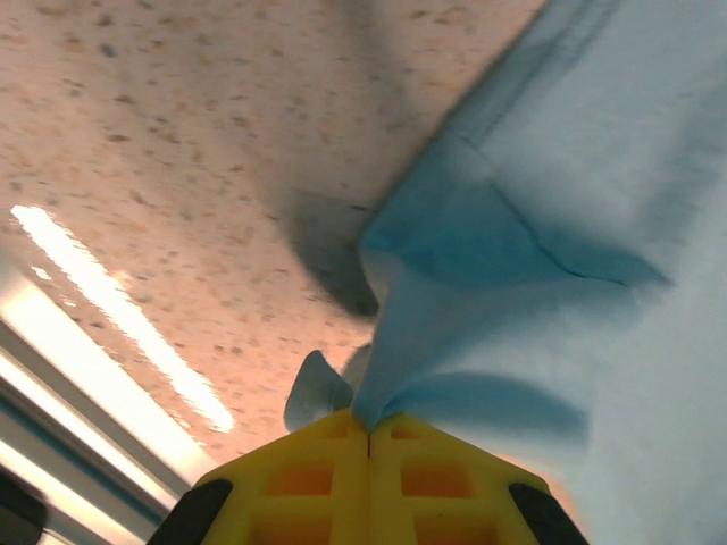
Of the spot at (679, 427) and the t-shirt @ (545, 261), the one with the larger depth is the spot at (679, 427).
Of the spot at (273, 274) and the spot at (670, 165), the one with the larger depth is the spot at (670, 165).
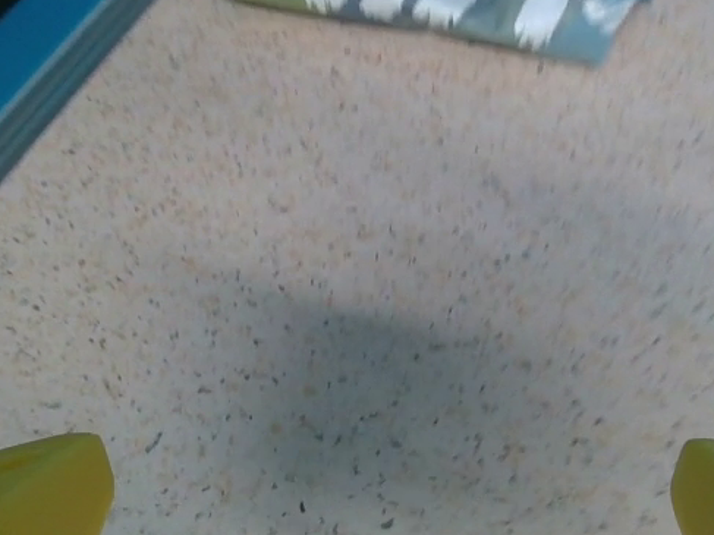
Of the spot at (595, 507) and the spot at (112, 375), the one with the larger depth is the spot at (112, 375).
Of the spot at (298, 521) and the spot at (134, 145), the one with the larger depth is the spot at (134, 145).
